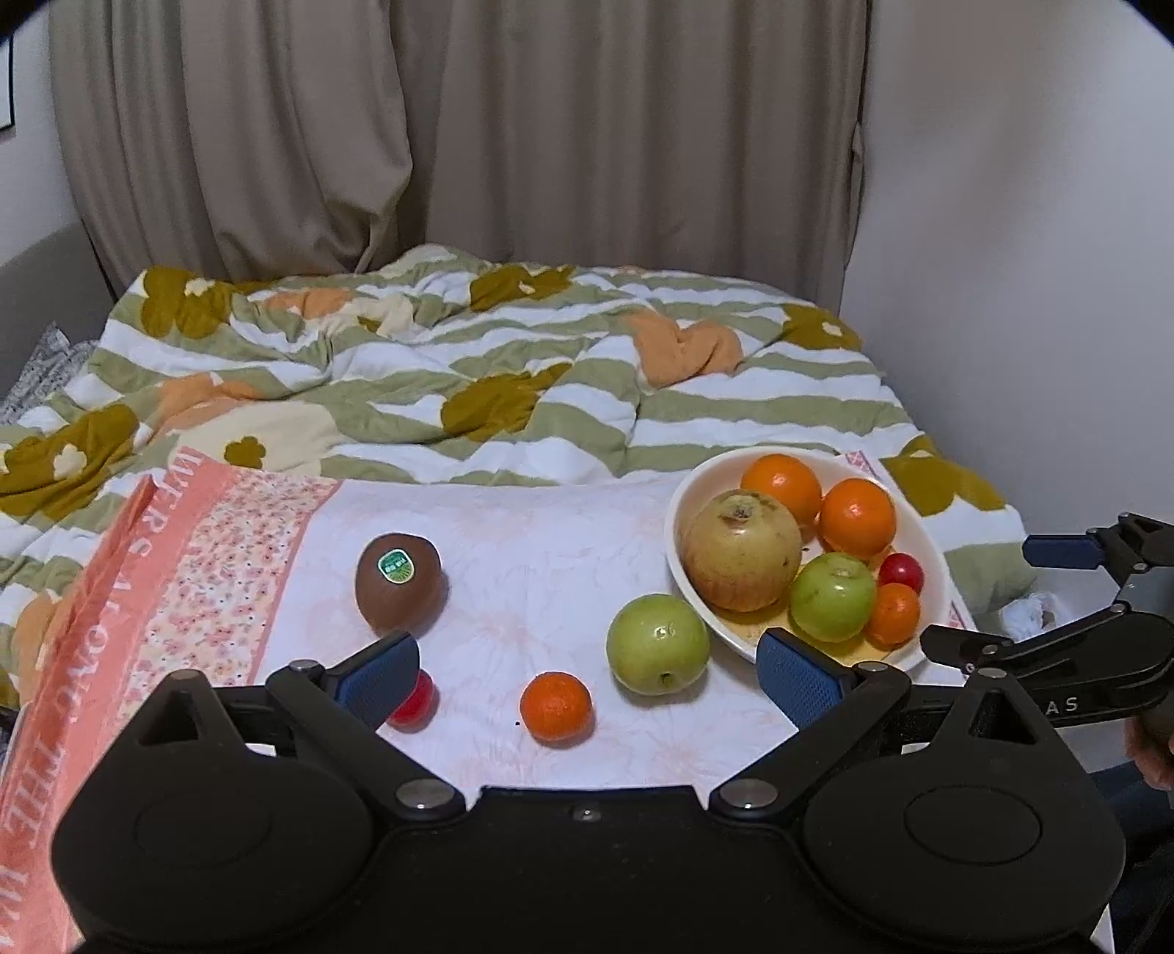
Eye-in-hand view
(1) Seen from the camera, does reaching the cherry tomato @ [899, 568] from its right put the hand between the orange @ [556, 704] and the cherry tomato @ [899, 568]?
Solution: No.
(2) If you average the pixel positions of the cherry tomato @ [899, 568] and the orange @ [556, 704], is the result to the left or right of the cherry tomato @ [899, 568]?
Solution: Left.
